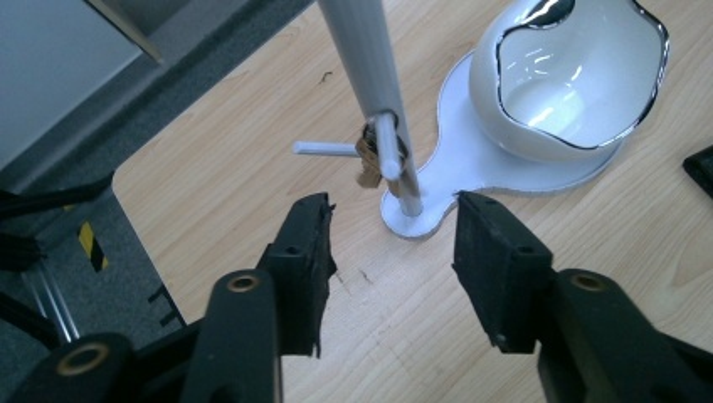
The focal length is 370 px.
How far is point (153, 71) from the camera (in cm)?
130.3
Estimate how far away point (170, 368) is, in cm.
6.4
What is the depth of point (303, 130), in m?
0.399
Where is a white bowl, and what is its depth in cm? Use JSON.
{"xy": [570, 56], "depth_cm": 32.5}
